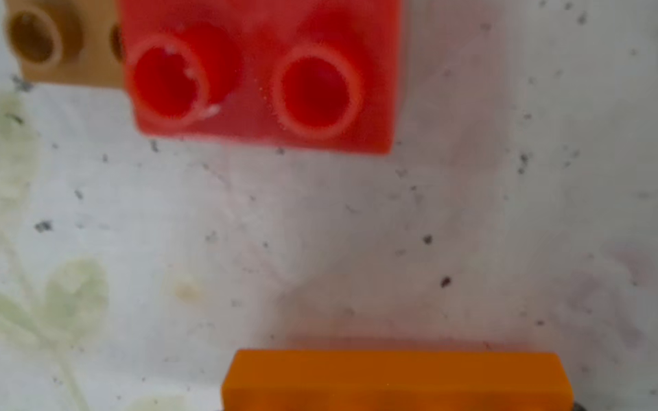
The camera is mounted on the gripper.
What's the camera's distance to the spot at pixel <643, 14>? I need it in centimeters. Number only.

6.5

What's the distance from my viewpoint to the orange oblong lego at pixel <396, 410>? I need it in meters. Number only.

0.086

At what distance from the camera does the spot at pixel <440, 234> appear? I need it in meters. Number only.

0.088

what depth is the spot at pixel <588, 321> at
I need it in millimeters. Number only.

89

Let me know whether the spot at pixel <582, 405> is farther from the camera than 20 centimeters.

No.

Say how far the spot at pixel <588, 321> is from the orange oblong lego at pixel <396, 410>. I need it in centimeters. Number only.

4.2

